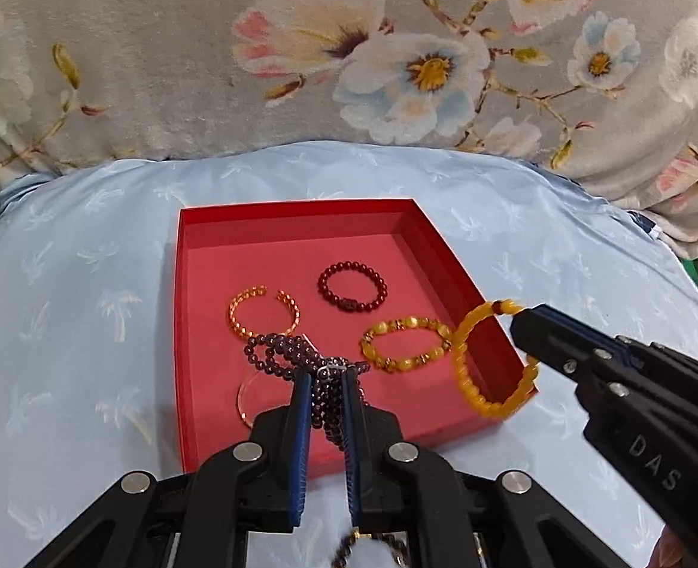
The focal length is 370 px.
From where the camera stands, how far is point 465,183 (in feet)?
1.528

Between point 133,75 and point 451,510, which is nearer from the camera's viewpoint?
point 451,510

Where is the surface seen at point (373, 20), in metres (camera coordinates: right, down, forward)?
(0.034, -0.313, 0.359)

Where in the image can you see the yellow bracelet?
[488,357]

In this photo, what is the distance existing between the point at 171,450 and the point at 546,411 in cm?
30.4

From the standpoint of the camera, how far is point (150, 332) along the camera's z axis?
0.263m

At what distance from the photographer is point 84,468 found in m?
0.177

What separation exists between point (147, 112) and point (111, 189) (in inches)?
4.60

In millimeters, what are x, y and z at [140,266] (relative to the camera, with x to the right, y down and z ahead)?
(-192, -16, 302)

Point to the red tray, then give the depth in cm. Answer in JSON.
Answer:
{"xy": [199, 316], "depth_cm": 28.8}

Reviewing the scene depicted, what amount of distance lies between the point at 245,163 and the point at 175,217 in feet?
0.420

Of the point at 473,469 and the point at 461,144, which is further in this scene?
the point at 461,144

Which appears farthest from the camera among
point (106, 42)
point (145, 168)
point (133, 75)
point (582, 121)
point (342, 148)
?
point (582, 121)

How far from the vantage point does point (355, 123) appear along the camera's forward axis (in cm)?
49.6

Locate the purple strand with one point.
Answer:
[300,360]

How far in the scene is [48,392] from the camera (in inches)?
7.93

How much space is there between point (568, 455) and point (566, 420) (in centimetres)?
3.4

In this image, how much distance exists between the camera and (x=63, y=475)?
0.168 m

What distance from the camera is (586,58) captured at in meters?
0.409

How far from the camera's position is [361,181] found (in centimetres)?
43.0
